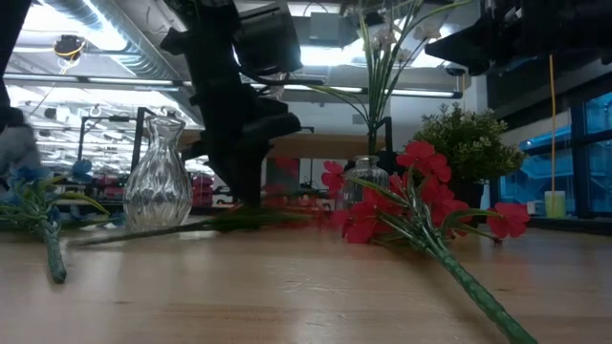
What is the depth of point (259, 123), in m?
0.293
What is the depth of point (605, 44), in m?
0.362
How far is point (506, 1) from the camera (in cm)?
38.4
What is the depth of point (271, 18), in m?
0.336
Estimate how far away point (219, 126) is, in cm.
33.9
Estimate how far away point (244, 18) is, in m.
0.358
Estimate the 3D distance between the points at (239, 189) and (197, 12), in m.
0.204
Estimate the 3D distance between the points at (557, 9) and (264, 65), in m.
0.340
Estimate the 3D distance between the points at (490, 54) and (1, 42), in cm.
59.2
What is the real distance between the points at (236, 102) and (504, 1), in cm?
35.3
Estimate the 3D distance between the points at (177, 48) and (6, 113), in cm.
25.2
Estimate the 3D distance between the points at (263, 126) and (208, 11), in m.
0.166
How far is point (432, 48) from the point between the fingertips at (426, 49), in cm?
1.0
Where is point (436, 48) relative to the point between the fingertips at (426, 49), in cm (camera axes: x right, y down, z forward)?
1.0, 0.3, -1.0
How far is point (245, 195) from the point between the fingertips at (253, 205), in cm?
2.2
